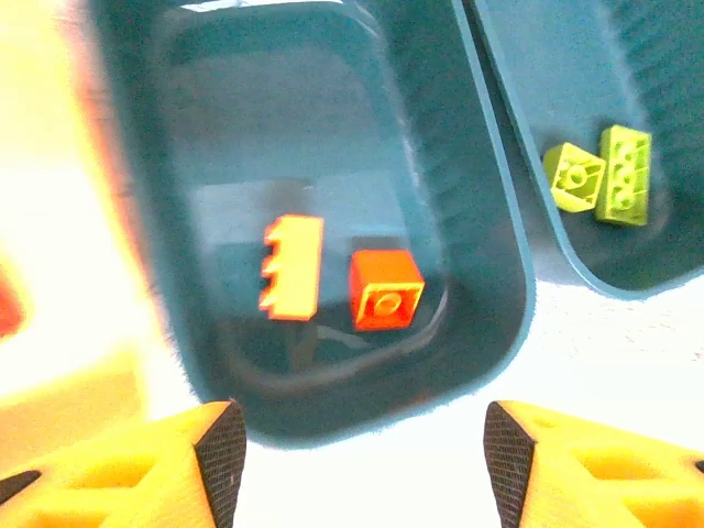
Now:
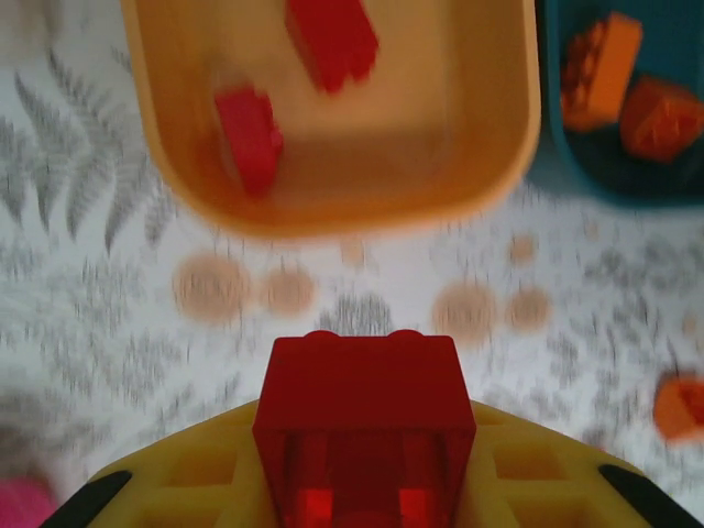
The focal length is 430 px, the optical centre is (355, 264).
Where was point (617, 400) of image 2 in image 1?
out of view
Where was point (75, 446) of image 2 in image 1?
out of view
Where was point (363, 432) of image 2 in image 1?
moved
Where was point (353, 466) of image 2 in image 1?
moved
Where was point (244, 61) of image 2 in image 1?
out of view
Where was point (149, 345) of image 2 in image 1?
out of view
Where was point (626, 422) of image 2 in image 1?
out of view
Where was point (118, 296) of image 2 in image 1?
out of view
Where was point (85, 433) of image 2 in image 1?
out of view
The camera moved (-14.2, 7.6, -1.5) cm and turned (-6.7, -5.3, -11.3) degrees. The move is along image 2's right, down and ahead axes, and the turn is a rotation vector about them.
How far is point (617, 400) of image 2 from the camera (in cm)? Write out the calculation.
In image 1: out of view, so can't triangulate
Depth ~ 28.1 cm
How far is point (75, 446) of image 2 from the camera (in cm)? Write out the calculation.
In image 1: out of view, so can't triangulate
Depth ~ 22.9 cm
